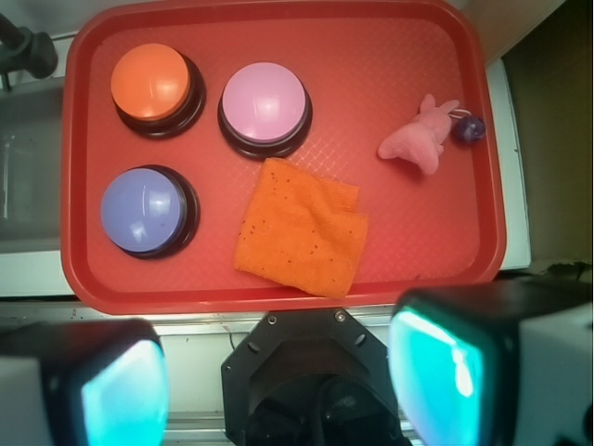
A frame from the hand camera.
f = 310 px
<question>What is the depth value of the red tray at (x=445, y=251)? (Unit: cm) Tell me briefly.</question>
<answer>Measured from the camera, the red tray at (x=445, y=251) is 28.6 centimeters away.</answer>
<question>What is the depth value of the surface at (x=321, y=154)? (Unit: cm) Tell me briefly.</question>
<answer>Measured from the camera, the surface at (x=321, y=154) is 29.0 centimeters away.</answer>
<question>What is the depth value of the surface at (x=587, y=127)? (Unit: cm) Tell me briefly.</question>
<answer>Measured from the camera, the surface at (x=587, y=127) is 22.6 centimeters away.</answer>
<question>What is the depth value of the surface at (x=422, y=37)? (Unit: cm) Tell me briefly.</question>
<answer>Measured from the camera, the surface at (x=422, y=37) is 29.8 centimeters away.</answer>
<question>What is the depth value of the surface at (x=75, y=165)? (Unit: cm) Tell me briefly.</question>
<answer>Measured from the camera, the surface at (x=75, y=165) is 27.9 centimeters away.</answer>
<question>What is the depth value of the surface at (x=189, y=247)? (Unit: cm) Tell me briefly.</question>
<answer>Measured from the camera, the surface at (x=189, y=247) is 28.4 centimeters away.</answer>
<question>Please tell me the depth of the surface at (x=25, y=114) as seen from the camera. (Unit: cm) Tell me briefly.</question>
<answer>The distance from the camera to the surface at (x=25, y=114) is 30.2 centimeters.</answer>
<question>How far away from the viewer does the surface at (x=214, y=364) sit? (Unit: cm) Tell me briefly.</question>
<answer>Relative to the camera, the surface at (x=214, y=364) sits at a depth of 28.4 centimeters.</answer>
